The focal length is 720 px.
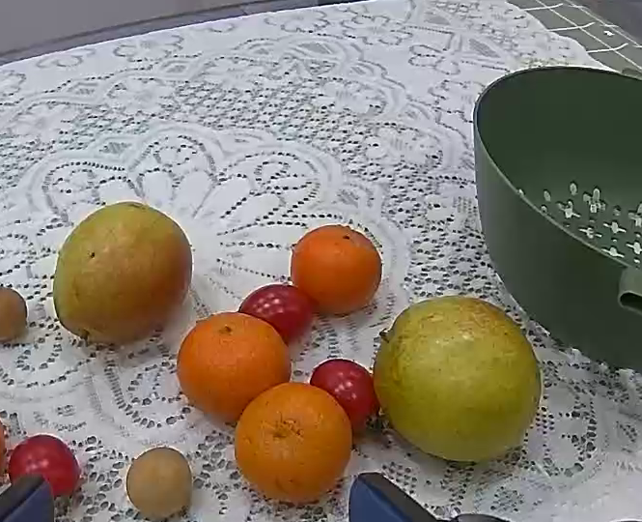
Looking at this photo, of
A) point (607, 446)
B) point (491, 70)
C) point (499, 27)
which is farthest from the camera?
point (499, 27)

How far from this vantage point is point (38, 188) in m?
0.430

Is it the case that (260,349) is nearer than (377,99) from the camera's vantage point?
Yes

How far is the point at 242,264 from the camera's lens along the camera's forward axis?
15.13 inches

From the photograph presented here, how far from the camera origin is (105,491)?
27.5cm

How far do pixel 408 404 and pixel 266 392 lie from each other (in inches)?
2.17

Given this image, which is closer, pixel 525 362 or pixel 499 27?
pixel 525 362

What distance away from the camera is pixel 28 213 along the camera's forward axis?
41.0 centimetres

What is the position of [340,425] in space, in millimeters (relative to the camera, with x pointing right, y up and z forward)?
(8, -62, 268)

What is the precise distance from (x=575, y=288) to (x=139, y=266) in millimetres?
189

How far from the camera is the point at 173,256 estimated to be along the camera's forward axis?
31.9cm

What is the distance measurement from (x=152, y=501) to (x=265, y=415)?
0.179ft

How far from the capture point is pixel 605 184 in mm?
439

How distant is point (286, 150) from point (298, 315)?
0.563ft

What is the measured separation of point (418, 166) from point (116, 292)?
0.233m

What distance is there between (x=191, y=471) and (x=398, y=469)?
0.087 m

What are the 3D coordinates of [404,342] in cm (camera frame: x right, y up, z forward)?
(3.2, -3.1, 27.5)

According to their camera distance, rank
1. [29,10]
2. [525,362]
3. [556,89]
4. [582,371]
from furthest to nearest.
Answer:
1. [29,10]
2. [556,89]
3. [582,371]
4. [525,362]

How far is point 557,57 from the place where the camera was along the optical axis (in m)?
0.622

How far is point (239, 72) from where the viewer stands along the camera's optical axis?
0.554 metres

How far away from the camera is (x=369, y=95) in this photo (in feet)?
1.763

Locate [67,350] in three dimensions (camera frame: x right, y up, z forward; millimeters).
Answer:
(-122, -43, 331)

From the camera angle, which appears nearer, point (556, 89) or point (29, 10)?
point (556, 89)
